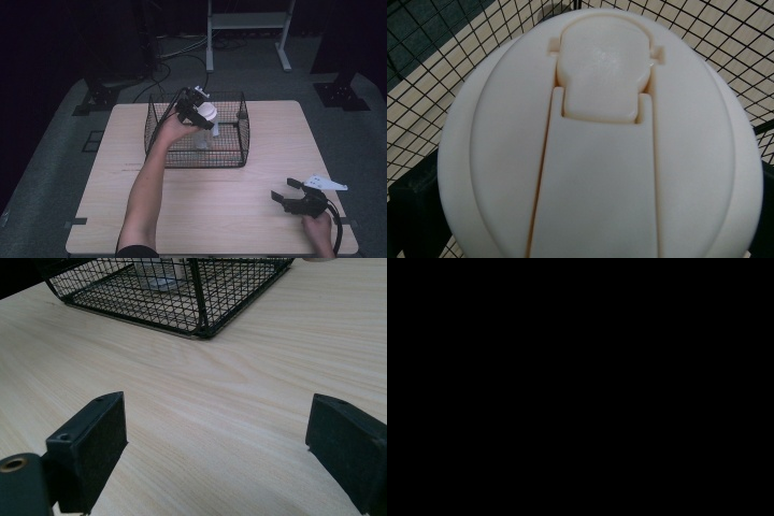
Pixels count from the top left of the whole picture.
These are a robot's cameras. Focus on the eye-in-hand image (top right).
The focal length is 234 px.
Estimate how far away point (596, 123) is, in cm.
6.0
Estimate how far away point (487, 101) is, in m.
0.066
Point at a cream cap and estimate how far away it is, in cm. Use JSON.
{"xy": [604, 150], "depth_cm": 5.7}
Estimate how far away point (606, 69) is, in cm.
6.8
